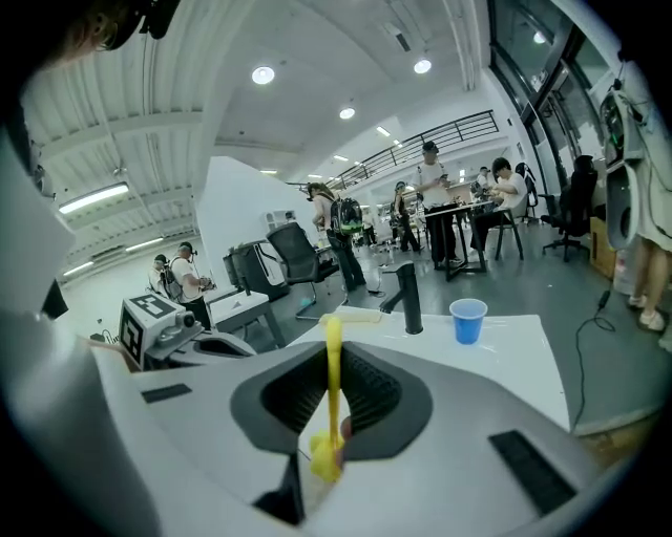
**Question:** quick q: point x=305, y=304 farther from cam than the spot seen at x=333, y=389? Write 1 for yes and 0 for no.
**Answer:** 1

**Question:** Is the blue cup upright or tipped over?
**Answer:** Upright

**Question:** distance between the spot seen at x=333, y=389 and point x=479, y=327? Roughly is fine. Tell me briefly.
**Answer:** That's roughly 32cm.

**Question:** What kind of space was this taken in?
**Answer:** It's a large, bright indoor workspace with a grey floor, desks and people working.

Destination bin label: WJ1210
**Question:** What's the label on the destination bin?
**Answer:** WJ1210

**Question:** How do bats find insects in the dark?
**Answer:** Most use echolocation, making high-pitched calls and listening for the echoes.

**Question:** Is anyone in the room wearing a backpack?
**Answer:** Yes, at least one person has a backpack on.

